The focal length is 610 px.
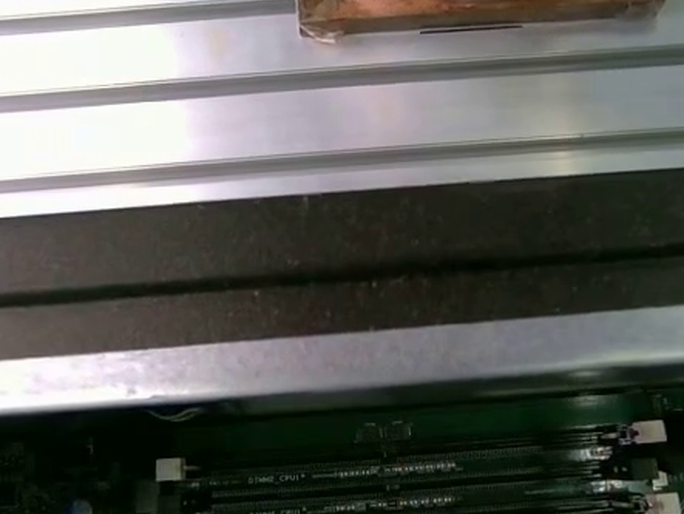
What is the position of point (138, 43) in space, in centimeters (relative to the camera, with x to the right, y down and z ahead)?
(-8.9, -9.3, 27.5)

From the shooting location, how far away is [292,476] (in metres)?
0.191

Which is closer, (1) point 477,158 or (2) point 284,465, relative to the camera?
(2) point 284,465

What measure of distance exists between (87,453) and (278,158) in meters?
0.132

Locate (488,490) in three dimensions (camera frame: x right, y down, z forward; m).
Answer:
(0.046, 0.073, 0.186)

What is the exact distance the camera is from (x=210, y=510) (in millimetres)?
186

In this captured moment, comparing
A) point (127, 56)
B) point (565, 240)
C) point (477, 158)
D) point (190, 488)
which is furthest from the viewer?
point (127, 56)

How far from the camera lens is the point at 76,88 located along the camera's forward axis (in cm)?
26.9

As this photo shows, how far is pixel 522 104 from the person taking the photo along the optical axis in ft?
0.844

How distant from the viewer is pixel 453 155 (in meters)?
0.254

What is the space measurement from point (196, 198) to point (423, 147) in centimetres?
9.5

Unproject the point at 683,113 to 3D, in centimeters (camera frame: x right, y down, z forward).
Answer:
(14.4, -6.1, 25.2)

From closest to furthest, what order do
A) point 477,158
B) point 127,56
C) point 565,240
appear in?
point 565,240 < point 477,158 < point 127,56

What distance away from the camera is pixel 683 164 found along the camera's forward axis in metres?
0.245

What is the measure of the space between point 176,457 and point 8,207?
0.432 feet

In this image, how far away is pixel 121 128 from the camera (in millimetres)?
263

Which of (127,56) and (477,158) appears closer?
(477,158)

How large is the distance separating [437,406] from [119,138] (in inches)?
6.76

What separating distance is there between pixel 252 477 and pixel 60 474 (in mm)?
62

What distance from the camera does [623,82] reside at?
0.257 metres

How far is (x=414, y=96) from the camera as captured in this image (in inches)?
10.27
